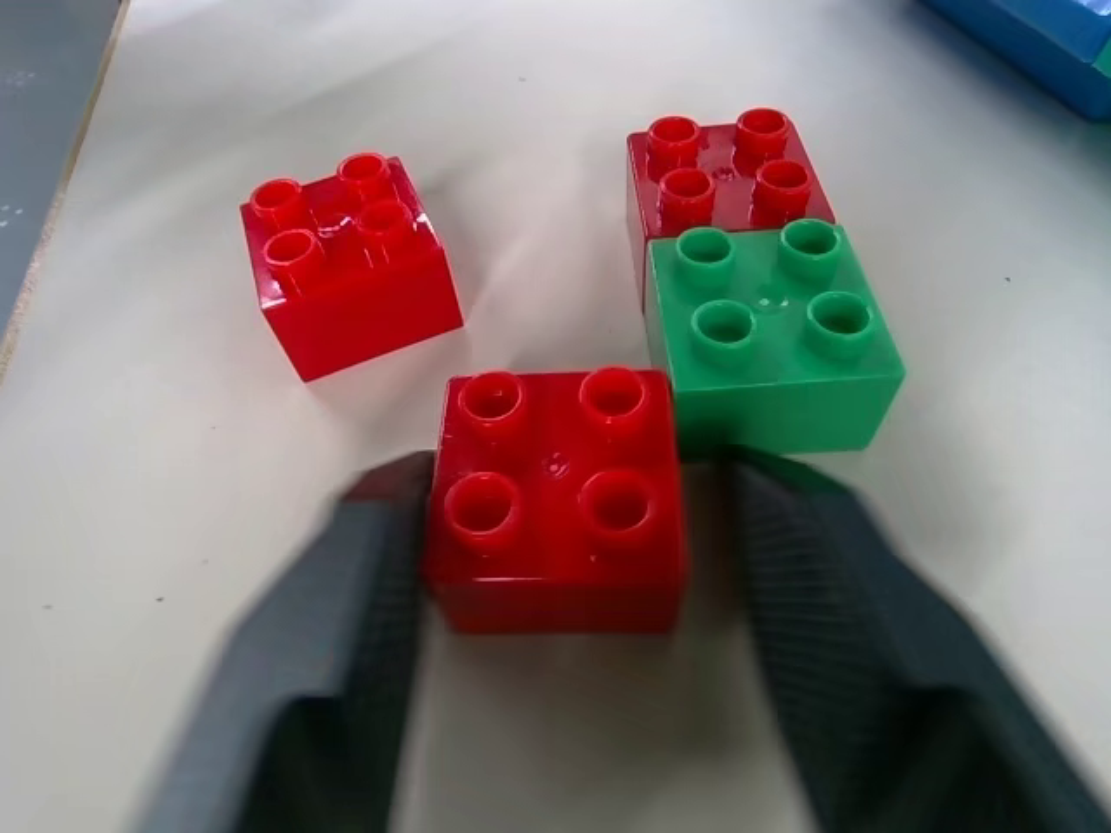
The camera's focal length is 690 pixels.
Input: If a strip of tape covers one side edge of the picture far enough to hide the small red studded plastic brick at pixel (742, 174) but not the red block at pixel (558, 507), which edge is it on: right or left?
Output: right
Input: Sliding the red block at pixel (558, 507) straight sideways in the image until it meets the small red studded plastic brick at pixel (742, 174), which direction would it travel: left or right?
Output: right
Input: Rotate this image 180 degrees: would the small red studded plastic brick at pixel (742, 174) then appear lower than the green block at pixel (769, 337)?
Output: yes
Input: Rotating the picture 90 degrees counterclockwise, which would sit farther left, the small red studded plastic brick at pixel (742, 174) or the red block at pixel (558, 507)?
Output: the small red studded plastic brick
